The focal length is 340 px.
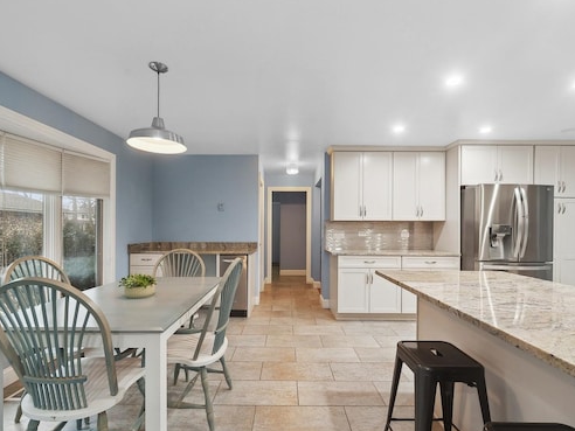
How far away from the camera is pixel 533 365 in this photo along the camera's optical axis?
132 centimetres

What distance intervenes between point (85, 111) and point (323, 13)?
2601 mm

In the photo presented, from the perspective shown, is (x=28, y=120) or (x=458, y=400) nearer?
(x=458, y=400)

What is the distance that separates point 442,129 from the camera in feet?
12.5

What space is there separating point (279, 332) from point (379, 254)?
5.28 feet

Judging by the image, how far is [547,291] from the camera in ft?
5.40

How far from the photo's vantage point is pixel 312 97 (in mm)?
2913

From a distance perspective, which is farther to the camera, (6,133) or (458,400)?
(6,133)

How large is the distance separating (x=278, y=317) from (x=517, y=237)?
3.11m

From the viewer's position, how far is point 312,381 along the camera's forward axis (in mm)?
2642

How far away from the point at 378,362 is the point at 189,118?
118 inches

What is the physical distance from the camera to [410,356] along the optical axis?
156cm

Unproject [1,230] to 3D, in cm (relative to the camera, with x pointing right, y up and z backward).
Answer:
(-229, -12, -263)

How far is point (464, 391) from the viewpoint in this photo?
184 cm

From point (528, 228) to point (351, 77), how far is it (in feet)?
10.1

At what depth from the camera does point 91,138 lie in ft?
11.6

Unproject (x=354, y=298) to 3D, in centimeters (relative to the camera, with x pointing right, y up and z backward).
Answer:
(86, -108, -432)

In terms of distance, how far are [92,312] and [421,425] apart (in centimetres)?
145

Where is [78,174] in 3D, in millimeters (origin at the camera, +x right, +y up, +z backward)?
(-2126, 414, -3377)

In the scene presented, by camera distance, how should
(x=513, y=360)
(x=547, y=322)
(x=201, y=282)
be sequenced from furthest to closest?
(x=201, y=282) → (x=513, y=360) → (x=547, y=322)

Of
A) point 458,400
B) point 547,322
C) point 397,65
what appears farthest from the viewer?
point 397,65

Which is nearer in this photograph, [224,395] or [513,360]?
[513,360]

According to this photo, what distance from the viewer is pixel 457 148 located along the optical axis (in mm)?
4342
